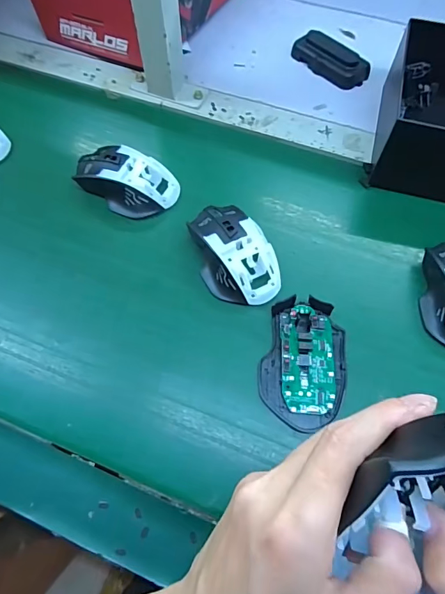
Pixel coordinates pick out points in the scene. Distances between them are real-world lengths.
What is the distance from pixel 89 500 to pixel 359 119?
50.6 centimetres

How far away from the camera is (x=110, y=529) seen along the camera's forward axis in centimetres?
30.6

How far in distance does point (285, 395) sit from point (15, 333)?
253 millimetres

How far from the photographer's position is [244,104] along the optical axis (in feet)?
1.692

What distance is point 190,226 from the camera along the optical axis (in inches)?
16.10

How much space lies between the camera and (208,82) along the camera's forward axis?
20.89 inches

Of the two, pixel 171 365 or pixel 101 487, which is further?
pixel 171 365

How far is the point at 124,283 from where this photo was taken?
1.318ft

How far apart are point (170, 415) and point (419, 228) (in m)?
0.337

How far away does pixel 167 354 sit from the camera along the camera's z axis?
369mm

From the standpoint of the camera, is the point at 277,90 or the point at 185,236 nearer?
the point at 185,236

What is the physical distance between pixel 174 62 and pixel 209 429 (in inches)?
16.27

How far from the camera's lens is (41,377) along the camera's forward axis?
1.167 feet

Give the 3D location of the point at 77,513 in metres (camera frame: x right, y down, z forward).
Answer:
(-0.110, 0.164, 0.310)

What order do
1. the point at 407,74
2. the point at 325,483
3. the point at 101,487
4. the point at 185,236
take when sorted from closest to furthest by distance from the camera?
1. the point at 325,483
2. the point at 101,487
3. the point at 185,236
4. the point at 407,74

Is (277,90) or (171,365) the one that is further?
(277,90)

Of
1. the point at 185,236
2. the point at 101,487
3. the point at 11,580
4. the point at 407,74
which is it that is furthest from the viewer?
the point at 11,580

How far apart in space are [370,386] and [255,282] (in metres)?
0.138

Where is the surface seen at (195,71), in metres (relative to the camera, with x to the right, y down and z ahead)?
(-0.036, -0.299, 0.538)

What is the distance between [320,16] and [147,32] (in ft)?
0.993

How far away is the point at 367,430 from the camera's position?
6.10 inches

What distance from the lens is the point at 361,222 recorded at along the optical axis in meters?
0.444

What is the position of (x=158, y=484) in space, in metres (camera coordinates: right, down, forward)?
(-0.051, 0.149, 0.324)
